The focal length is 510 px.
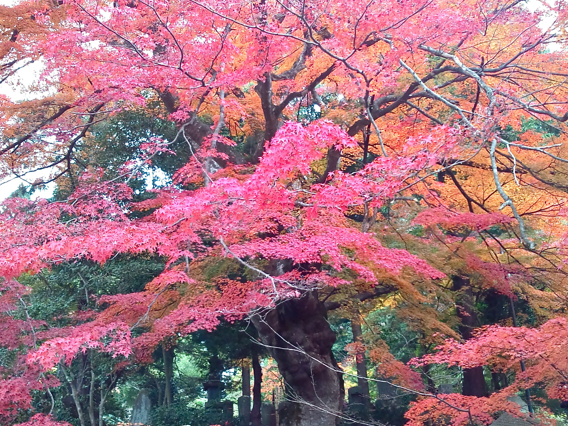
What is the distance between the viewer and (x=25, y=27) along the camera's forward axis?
8.39 metres

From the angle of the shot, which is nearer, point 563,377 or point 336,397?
point 563,377

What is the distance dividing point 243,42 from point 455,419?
6.71m

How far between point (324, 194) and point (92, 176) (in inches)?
206

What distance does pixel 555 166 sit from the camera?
8712 mm

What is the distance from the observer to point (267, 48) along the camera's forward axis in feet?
25.9

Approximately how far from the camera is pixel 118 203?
947 cm

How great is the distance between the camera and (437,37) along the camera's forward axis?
24.0ft

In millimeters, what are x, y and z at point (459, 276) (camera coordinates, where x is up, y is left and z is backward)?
(-1265, -3472, -9991)

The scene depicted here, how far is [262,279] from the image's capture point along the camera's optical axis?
8060 millimetres

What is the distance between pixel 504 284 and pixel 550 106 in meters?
3.07

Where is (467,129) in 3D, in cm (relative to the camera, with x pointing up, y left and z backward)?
(90, -196, -538)

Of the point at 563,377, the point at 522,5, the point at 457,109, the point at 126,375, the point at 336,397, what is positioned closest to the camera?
the point at 457,109

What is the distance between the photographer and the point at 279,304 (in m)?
8.88

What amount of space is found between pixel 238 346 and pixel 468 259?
19.3 feet

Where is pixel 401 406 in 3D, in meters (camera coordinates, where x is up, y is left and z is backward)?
(-4.45, -2.71, -11.71)

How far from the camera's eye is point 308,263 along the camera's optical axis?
7.87m

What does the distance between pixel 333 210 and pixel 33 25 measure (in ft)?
18.5

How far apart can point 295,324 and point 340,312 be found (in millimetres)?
1889

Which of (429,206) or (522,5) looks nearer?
(522,5)

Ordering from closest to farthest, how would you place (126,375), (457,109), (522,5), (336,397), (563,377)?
(457,109) → (563,377) → (522,5) → (336,397) → (126,375)

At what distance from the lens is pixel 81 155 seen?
40.1 feet

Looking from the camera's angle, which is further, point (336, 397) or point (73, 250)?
point (336, 397)
